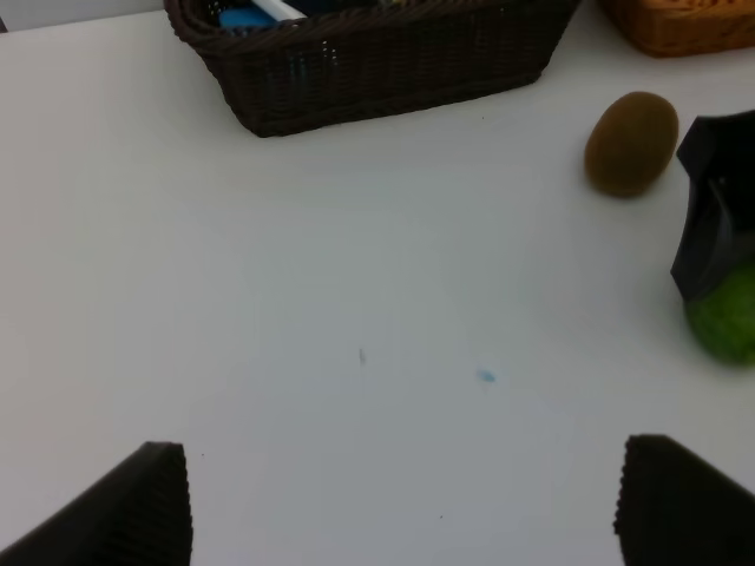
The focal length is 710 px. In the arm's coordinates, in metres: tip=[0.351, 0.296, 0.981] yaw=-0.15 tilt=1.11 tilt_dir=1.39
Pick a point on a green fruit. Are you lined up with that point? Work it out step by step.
Green fruit: at (726, 327)
Where the gripper would land if lowered vertically: below the image
Offset right in the image ≈ 0.190 m
Offset up in the image ≈ 0.172 m
Image right, in the arm's axes = (cos(yaw), sin(yaw)) = (cos(-0.15), sin(-0.15)) = (0.989, -0.149)
Image up, in the arm's axes = (-sin(yaw), cos(yaw)) = (0.149, 0.989)
Move = offset right * image right + offset up * image up = 0.190 * (0.989, -0.149) + 0.172 * (0.149, 0.989) = (0.214, 0.142) m
Goal = tip + move = (0.351, 0.296) + (0.214, 0.142) = (0.565, 0.438) m
Length of the move = sqrt(0.214^2 + 0.142^2) = 0.257 m
Lined up (within 0.02 m)? 0.257 >= 0.02, so no
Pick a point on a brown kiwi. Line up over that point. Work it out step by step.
Brown kiwi: at (631, 142)
Where the gripper would land if lowered vertically: below the image
Offset right in the image ≈ 0.170 m
Offset up in the image ≈ 0.314 m
Image right, in the arm's axes = (cos(yaw), sin(yaw)) = (cos(-0.15), sin(-0.15)) = (0.989, -0.149)
Image up, in the arm's axes = (-sin(yaw), cos(yaw)) = (0.149, 0.989)
Move = offset right * image right + offset up * image up = 0.170 * (0.989, -0.149) + 0.314 * (0.149, 0.989) = (0.215, 0.285) m
Goal = tip + move = (0.351, 0.296) + (0.215, 0.285) = (0.566, 0.581) m
Length of the move = sqrt(0.215^2 + 0.285^2) = 0.357 m
Lined up before the move (within 0.02 m)? 0.357 >= 0.02, so no
